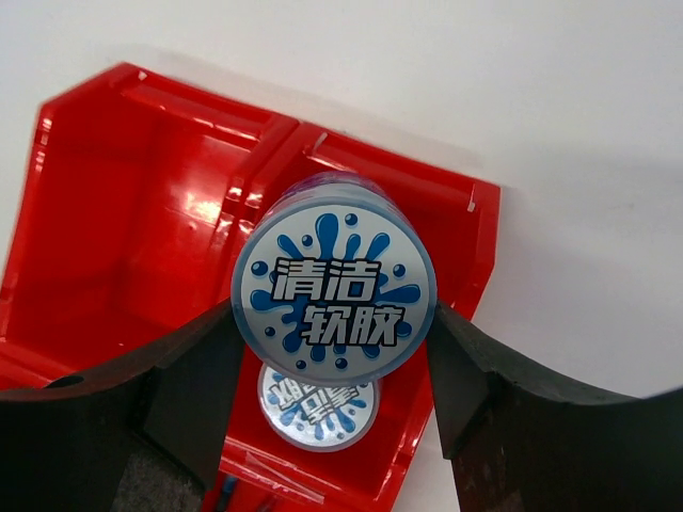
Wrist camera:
is the camera less than 6 cm away from the held roll at (333, 280)
Return a boolean. -> false
what is distance of the point at (473, 462) to the camera
Measure in cm. -> about 8.7 cm
Compute the depth of the point at (364, 447) in camera coordinates. Measure in cm. -> about 22.4 cm
From where the camera stands, is the point at (485, 395) or the point at (625, 345) closer? -> the point at (485, 395)
depth of the point at (585, 116)
Measure in cm. -> about 25.1 cm
Is the separation between the point at (560, 234) and the camera under 50 cm? Return a boolean. -> true
